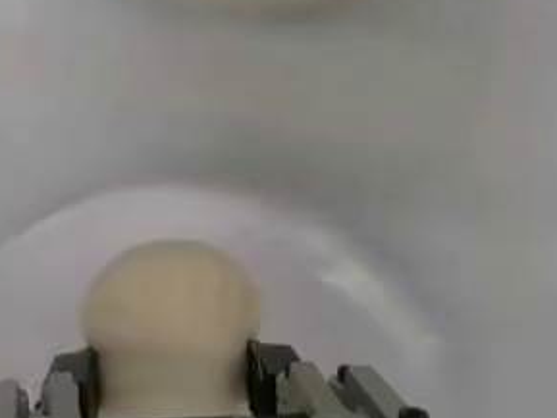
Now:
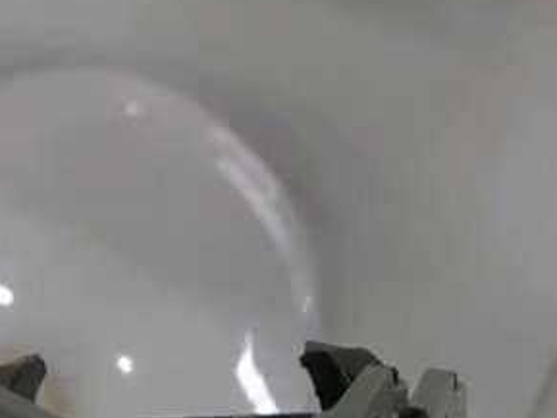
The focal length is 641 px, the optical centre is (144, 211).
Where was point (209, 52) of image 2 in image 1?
[213, 123]
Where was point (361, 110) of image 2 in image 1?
[392, 123]
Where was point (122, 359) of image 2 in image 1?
out of view
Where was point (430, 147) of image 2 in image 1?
[478, 133]
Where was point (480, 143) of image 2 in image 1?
[525, 109]
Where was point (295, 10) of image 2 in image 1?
[283, 47]
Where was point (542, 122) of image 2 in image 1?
out of view
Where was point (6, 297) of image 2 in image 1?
out of view
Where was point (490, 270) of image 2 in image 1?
out of view
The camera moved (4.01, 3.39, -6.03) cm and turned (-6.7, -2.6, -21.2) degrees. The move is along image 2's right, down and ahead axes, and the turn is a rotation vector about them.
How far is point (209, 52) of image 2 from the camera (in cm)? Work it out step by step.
Match in image 1: (213, 123)
Lens distortion: small
Corrected for the turn = (213, 123) rotated by (6.7, 2.6, 21.2) degrees = (286, 83)
Parallax in x = 286 - 209 = 77 px
Pixels from centre = 286 - 144 = 142 px
Depth = (focal length * move right - pixels from centre * move ahead) / parallax = (641 * 4.01 - 142 * (-6.03)) / 77 = (2570.41 - (-856.26)) / 77 = 3426.67 / 77 = 44.5 cm
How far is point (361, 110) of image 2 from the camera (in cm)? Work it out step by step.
Match in image 1: (392, 123)
Lens distortion: small
Corrected for the turn = (392, 123) rotated by (6.7, 2.6, 21.2) degrees = (459, 150)
Parallax in x = 459 - 361 = 98 px
Pixels from centre = 459 - 144 = 315 px
Depth = (focal length * move right - pixels from centre * move ahead) / parallax = (641 * 4.01 - 315 * (-6.03)) / 98 = (2570.41 - (-1899.45)) / 98 = 4469.86 / 98 = 45.6 cm
